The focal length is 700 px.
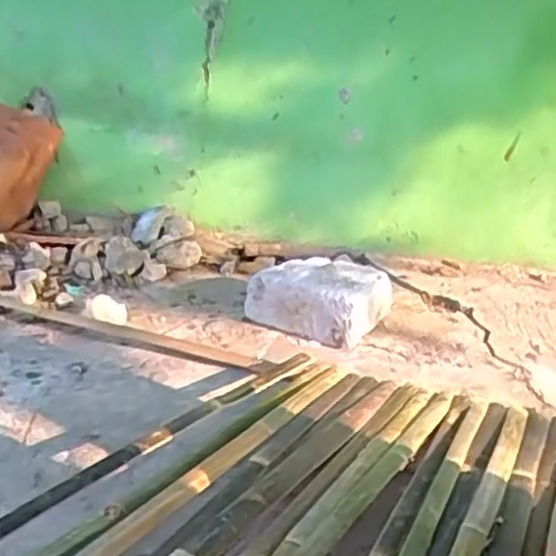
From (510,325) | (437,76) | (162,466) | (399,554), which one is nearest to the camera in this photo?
(399,554)

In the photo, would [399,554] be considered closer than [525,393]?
Yes

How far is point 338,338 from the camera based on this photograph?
4.147ft

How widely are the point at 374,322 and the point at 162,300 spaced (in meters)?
0.45

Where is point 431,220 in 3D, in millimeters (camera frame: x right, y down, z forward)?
(371, -139, 1660)

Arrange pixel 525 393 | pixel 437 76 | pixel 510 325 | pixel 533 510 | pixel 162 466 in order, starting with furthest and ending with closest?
pixel 437 76, pixel 510 325, pixel 525 393, pixel 162 466, pixel 533 510

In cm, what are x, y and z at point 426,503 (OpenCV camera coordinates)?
(17.2, 26.3, 79.3)

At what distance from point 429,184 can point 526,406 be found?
27.40 inches

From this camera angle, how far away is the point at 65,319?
131.6 cm

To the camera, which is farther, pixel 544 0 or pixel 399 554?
pixel 544 0

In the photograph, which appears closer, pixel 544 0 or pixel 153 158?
pixel 544 0

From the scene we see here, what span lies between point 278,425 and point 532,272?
3.104 ft

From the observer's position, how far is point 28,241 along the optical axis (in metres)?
1.66

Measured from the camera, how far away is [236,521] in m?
0.72

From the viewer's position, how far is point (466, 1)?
57.47 inches

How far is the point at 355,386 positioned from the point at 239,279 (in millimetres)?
593

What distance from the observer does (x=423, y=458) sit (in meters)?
0.92

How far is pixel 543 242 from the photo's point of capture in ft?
5.31

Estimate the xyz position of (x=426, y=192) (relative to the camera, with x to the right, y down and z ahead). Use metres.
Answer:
(0.351, -0.202, 1.631)

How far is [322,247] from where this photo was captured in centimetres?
172.1

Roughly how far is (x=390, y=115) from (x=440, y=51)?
0.571 feet

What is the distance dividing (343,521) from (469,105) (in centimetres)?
109.1

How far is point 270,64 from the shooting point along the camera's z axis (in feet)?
5.25
